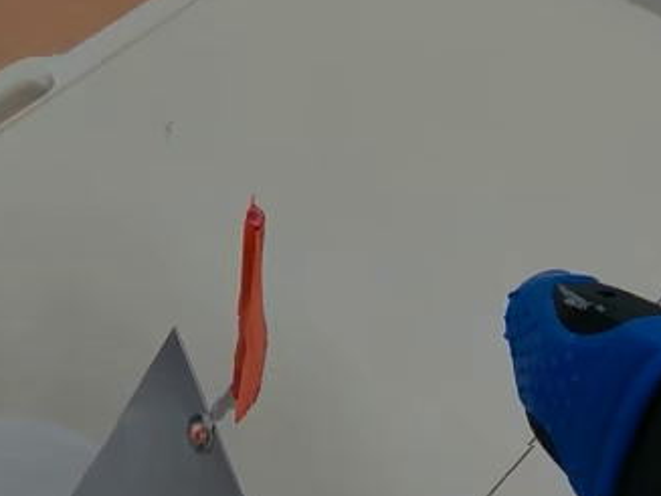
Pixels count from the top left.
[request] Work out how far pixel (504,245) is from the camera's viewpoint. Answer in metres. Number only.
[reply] 0.313
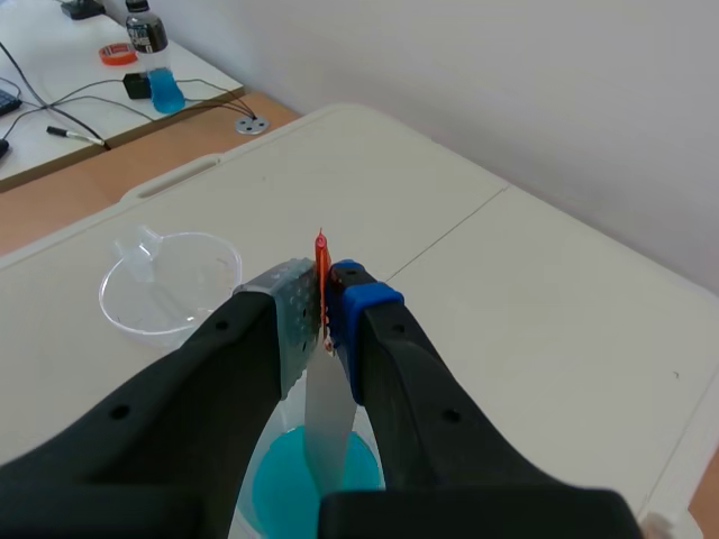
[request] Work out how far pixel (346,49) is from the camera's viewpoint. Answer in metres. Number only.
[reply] 0.776
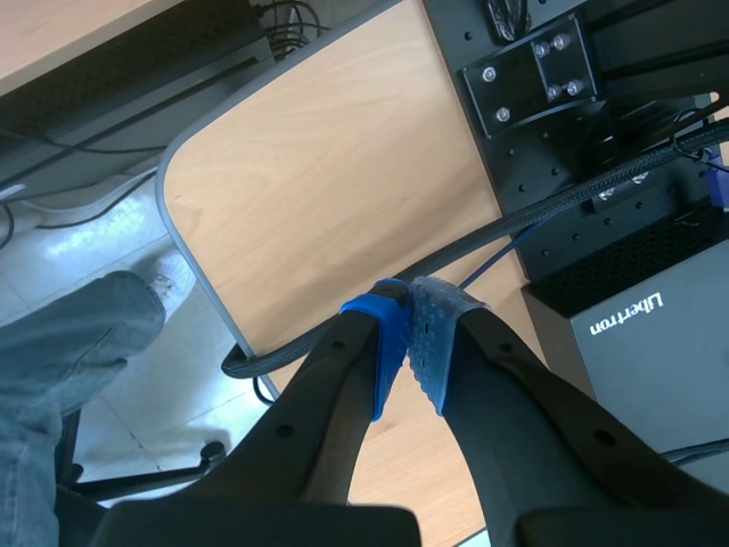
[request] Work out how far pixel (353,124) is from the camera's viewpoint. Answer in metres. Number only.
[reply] 0.333
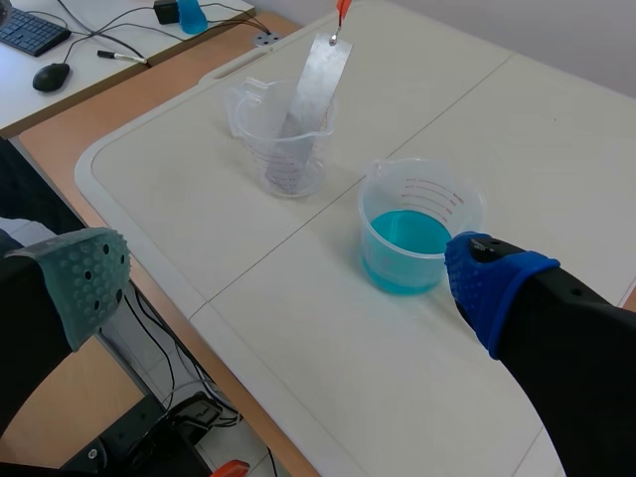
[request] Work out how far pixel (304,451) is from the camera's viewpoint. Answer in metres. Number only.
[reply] 0.271
